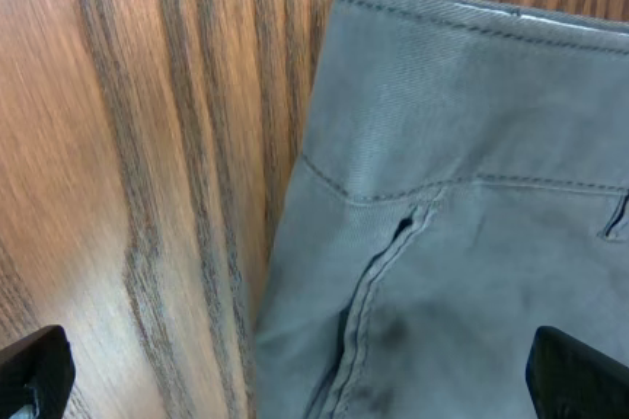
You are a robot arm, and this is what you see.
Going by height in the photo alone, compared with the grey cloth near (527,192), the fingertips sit lower.
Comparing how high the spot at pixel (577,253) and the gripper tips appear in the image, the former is higher.
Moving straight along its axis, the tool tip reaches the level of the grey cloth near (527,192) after 45 mm.
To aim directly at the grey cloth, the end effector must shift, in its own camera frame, up.
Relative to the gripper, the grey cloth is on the right.
